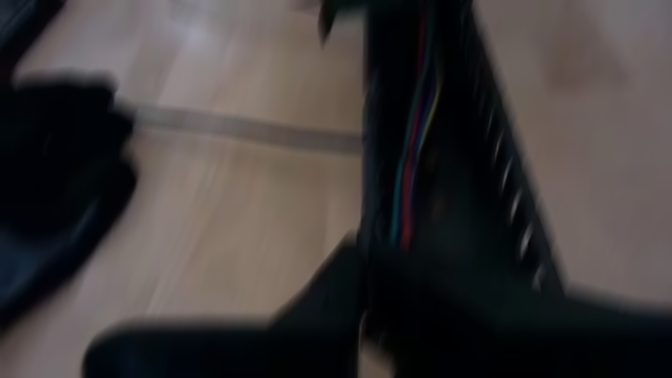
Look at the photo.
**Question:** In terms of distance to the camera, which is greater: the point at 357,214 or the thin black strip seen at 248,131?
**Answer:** thin black strip seen at 248,131

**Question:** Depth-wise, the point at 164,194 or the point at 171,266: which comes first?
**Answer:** point at 171,266

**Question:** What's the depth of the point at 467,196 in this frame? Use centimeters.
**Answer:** 16.0

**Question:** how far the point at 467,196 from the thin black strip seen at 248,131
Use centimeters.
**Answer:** 13.5

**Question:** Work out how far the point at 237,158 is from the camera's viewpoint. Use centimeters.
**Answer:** 20.3

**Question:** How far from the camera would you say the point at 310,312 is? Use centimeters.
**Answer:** 6.0

